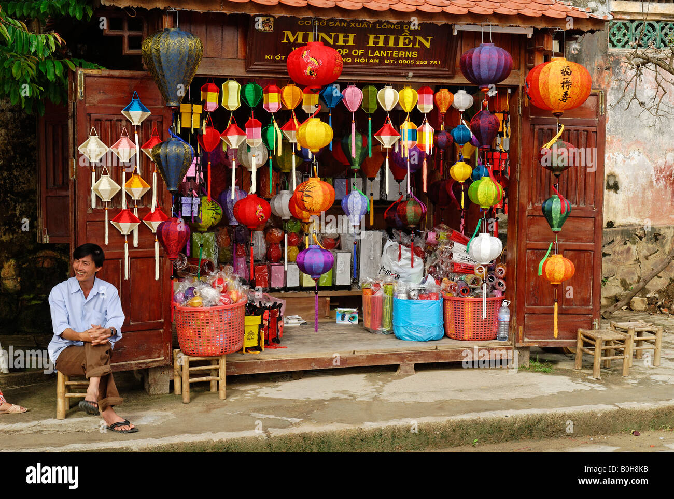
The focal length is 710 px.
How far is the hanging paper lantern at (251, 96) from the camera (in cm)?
714.1
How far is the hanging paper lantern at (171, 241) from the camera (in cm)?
628.9
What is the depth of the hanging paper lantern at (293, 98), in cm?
719.1
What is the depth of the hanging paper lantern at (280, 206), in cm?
880.5
